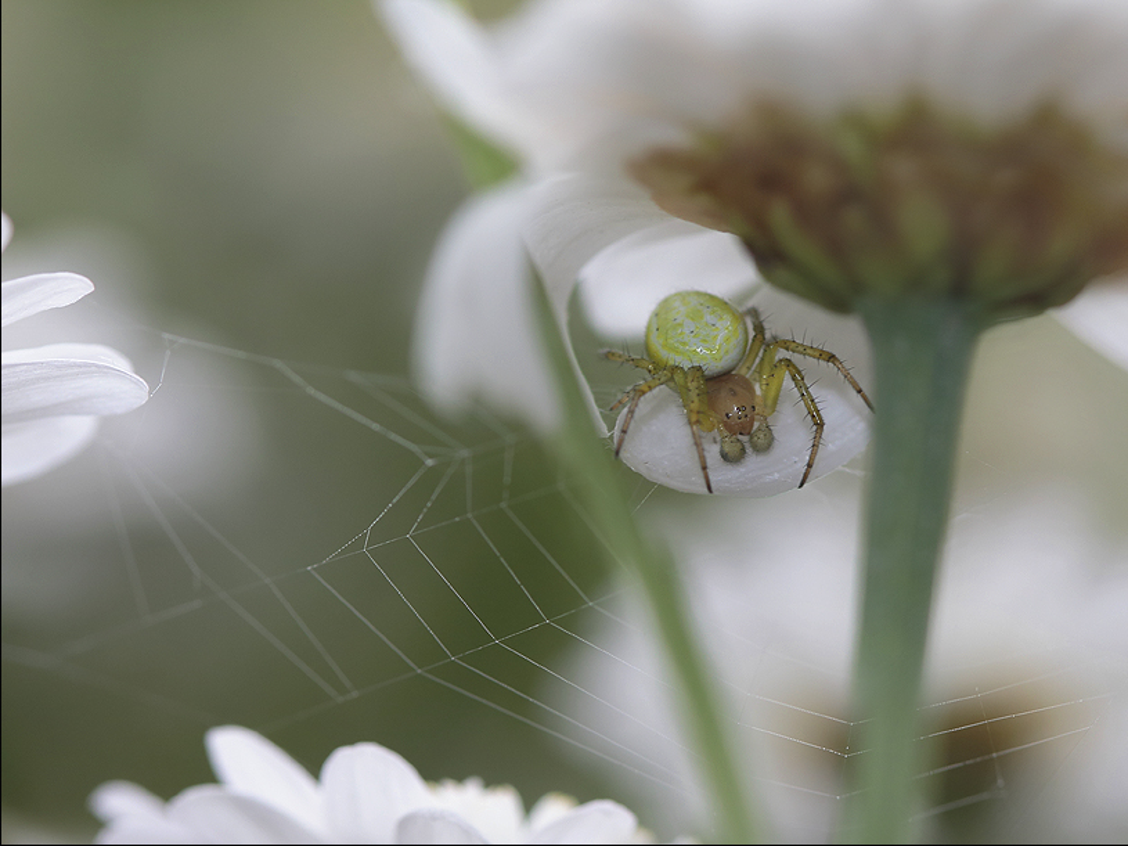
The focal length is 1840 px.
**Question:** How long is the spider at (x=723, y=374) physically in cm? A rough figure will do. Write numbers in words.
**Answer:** One centimetre

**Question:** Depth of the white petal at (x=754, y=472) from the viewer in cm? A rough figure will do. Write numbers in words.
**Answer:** Seven centimetres

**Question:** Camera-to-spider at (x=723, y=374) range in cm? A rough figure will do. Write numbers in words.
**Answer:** Eight centimetres

